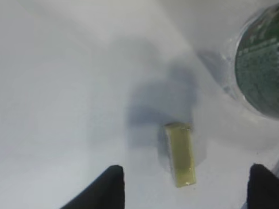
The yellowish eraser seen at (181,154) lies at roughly 14.9 cm from the camera.
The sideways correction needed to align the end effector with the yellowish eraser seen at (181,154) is 0.2 cm to the left.
